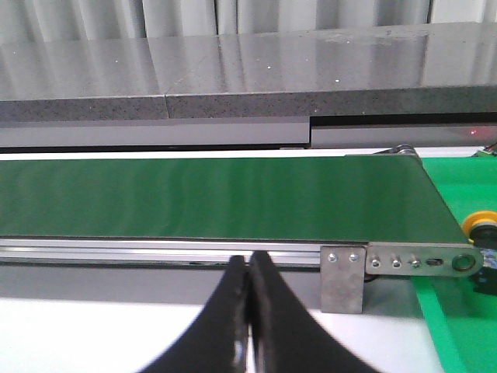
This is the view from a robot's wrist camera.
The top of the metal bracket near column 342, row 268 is 6.6 cm above the work surface.
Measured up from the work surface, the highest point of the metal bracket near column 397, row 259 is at 7.2 cm.
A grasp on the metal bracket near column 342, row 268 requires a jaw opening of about 3.3 cm.
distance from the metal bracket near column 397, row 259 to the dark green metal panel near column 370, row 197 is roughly 7.3 cm
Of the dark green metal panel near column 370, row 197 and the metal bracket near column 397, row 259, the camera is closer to the metal bracket.
